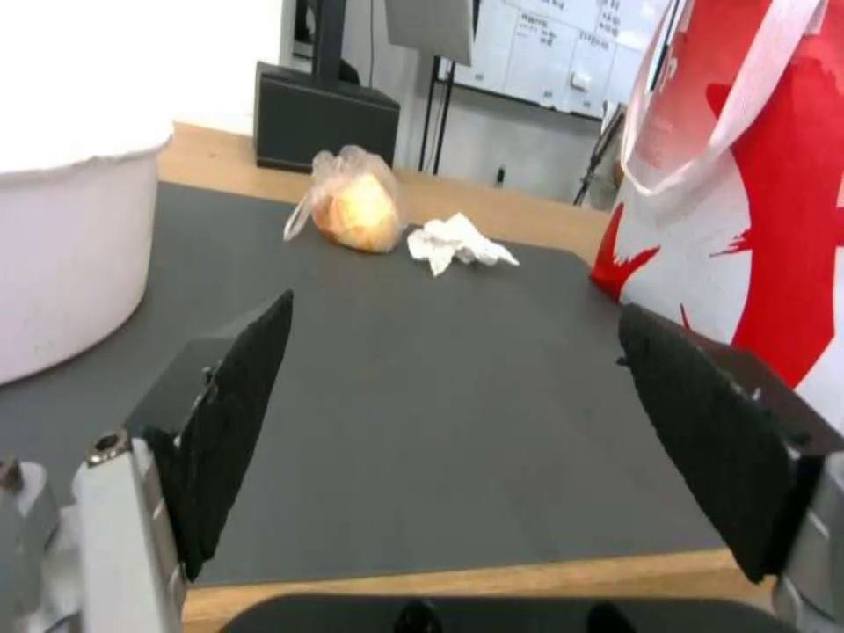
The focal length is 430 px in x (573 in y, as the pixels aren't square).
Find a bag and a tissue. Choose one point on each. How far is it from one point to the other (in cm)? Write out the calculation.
Bag: at (350, 200), depth ≈ 43.9 cm
Tissue: at (438, 243), depth ≈ 47.4 cm
Offset in the image plane ≈ 9.6 cm
Depth offset = 47.4 − 43.9 = 3.5 cm
Total distance = √(offset in the image plane² + depth offset²) = √(9.6² + 3.5²) = 10.2 cm
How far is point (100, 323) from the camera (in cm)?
24.2
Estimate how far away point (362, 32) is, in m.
2.684
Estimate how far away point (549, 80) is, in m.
2.933
